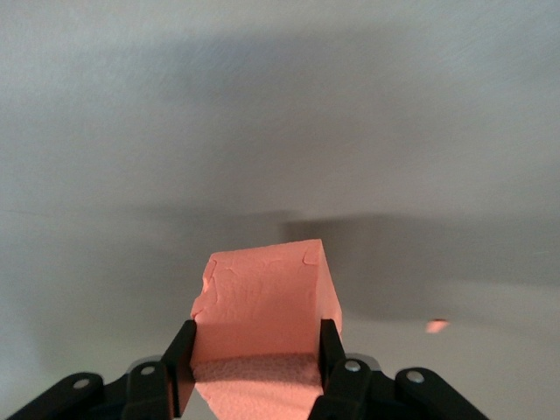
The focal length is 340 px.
Say which is nearer to the lens: the spot at (398, 61) or the spot at (370, 307).
Answer: spot at (398, 61)
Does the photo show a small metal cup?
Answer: No
More than 0.1 m between the camera and the orange block @ (262, 297)?
Answer: Yes
